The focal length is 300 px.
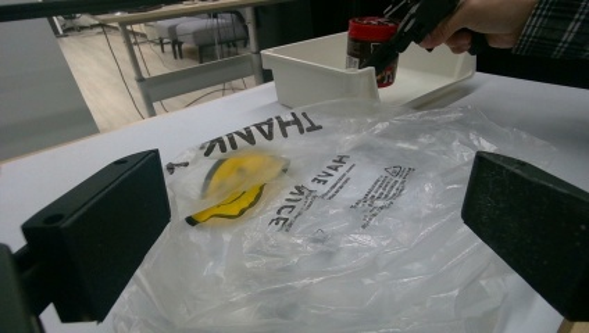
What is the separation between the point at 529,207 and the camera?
0.234 feet

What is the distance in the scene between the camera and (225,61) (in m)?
1.356

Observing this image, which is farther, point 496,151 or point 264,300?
point 496,151

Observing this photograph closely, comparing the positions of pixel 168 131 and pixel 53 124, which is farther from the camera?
pixel 53 124

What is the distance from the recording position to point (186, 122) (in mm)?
451

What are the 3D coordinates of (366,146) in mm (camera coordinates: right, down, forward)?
(76, -22, 321)

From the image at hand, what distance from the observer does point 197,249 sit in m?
0.229

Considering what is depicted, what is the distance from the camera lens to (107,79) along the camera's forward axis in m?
2.908

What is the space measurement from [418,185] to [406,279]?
0.107 metres

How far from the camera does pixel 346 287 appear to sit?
0.632 feet

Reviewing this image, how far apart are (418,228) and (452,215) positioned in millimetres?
31

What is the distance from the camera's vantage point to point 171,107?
2193 millimetres

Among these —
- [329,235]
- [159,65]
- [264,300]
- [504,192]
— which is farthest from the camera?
[159,65]

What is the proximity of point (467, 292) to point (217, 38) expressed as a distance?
254.3 centimetres

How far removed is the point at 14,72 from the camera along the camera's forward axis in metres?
1.145

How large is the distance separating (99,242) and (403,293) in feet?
0.585

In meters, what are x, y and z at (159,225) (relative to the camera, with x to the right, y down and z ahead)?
(-0.038, 0.017, 0.085)

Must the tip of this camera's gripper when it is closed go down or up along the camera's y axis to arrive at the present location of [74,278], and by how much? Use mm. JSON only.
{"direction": "down", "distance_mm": 19}

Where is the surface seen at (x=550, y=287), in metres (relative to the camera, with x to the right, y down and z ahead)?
(0.059, 0.028, 0.069)

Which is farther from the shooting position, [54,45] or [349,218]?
[54,45]

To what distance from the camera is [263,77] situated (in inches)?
58.34

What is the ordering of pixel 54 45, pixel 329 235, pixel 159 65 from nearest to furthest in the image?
pixel 329 235 → pixel 54 45 → pixel 159 65

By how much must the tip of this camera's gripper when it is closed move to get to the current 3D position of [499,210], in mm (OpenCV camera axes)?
(45, 10, -32)

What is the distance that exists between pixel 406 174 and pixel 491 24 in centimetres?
18.9

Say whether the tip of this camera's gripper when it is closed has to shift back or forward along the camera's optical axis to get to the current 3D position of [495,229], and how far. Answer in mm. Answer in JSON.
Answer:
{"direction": "back", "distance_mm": 30}

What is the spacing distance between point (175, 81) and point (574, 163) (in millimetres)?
1293

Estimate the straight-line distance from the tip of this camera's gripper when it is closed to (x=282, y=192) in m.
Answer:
0.162
